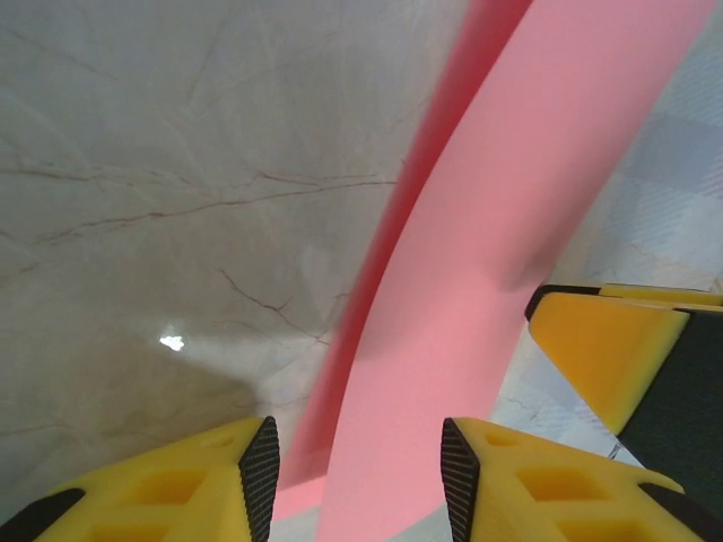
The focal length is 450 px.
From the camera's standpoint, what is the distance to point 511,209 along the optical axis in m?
0.128

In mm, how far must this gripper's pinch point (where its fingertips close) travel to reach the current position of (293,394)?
18

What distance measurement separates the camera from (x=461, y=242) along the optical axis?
4.65 inches

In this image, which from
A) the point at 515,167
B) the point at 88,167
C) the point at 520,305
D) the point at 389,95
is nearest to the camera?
the point at 88,167

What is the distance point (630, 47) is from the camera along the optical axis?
0.133 m

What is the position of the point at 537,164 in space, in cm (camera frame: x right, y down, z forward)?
(5.2, -3.1, 12.6)

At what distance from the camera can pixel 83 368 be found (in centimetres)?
6.5

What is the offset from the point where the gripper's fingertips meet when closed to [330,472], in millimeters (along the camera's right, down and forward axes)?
(-8, 22, 33)

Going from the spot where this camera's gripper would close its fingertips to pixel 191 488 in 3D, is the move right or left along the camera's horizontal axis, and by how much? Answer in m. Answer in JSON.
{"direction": "left", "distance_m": 0.027}

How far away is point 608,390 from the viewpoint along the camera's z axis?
11.4 centimetres

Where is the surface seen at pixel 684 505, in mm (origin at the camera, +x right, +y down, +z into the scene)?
(43, 30, 57)

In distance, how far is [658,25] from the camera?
138 mm

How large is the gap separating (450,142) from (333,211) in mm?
33

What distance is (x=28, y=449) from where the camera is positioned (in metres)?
0.065

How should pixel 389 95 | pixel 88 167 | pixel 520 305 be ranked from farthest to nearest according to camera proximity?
pixel 520 305, pixel 389 95, pixel 88 167

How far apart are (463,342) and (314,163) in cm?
9.1

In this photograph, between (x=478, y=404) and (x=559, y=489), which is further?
(x=478, y=404)

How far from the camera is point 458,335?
0.140 meters

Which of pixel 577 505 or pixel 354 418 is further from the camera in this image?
pixel 354 418

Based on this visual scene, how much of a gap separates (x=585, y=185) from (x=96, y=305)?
0.504 feet

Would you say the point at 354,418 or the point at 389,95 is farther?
the point at 354,418

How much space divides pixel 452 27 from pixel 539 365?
0.170 meters

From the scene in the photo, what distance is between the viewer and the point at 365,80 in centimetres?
7.6

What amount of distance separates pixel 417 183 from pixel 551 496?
0.064 metres

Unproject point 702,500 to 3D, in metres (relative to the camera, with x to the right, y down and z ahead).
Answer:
(0.082, 0.054, 0.104)

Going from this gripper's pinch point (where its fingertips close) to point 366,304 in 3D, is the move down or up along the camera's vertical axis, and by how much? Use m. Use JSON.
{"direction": "up", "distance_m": 0.028}

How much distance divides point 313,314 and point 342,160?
32 millimetres
